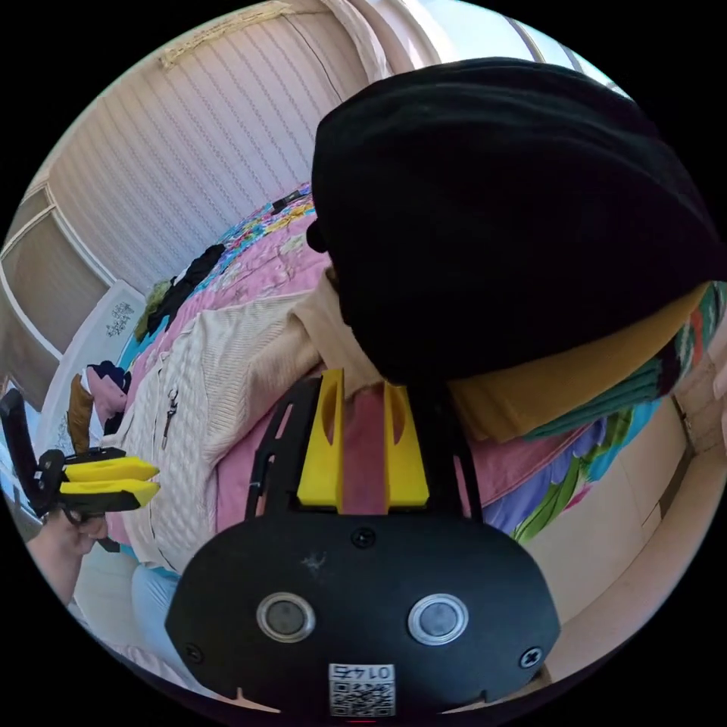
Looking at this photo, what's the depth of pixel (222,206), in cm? ~105.0 centimeters
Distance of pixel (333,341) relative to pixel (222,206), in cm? ~175.3 centimeters
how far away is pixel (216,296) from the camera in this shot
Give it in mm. ~452 millimeters
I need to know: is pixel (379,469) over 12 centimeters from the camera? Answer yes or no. yes
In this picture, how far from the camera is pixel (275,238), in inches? ~20.3 inches
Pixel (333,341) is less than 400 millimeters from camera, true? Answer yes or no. yes
